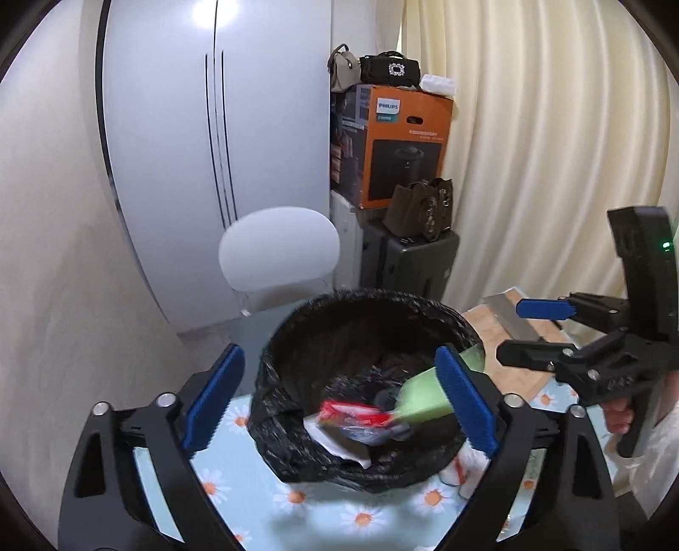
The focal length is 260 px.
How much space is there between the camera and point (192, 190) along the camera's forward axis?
93.9 cm

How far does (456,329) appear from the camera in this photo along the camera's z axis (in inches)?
11.48

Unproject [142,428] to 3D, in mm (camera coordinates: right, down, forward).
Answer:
(-62, 48, 54)

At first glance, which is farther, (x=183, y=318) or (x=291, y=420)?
(x=183, y=318)

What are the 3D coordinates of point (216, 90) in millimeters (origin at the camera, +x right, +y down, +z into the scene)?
(-479, -721, 746)

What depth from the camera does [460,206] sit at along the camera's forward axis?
107.6cm

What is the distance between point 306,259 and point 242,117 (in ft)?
2.12

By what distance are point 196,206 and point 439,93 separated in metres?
1.13

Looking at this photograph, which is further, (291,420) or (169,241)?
(169,241)

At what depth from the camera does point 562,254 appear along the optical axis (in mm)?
669

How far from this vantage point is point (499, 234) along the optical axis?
37.16 inches

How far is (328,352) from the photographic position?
0.38 metres

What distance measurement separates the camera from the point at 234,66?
2.342ft

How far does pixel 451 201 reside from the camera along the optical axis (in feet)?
3.33

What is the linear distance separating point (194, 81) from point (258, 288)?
863 millimetres

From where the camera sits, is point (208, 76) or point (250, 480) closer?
point (250, 480)

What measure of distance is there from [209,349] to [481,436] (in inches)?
60.18
